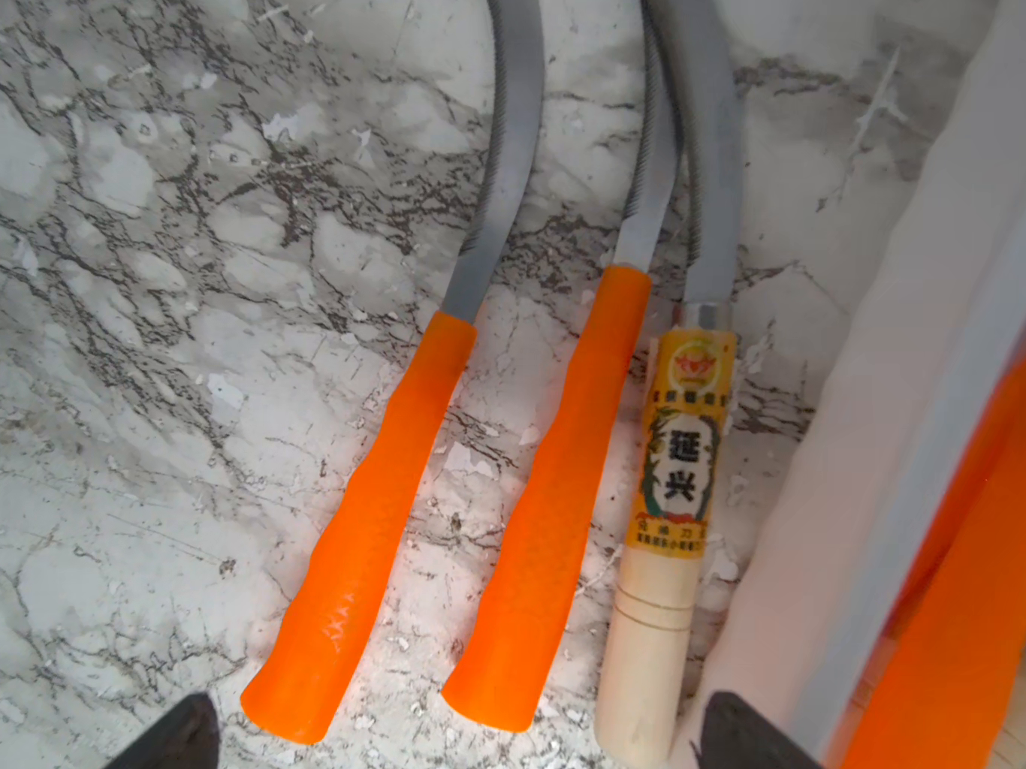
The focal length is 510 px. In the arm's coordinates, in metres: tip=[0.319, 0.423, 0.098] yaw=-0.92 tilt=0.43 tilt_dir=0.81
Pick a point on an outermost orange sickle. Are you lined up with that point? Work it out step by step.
Outermost orange sickle: pixel (361, 522)
Spot straight below the gripper: (465, 580)
Error right in the image ≈ -0.034 m
Error up in the image ≈ 0.022 m
Image right, in the arm's axes = (cos(yaw), sin(yaw)) = (cos(-0.92), sin(-0.92)) = (0.606, -0.796)
Image up, in the arm's axes = (-sin(yaw), cos(yaw)) = (0.796, 0.606)
Move = error right × image right + error up × image up = -0.034 × (0.606, -0.796) + 0.022 × (0.796, 0.606) = (-0.003, 0.040) m
Goal = tip + move = (0.319, 0.423) + (-0.003, 0.040) = (0.316, 0.463) m
Length of the move = √((-0.003)² + 0.040²) = 0.040 m
Lined up (within 0.02 m)? 0.040 ≥ 0.02, so no
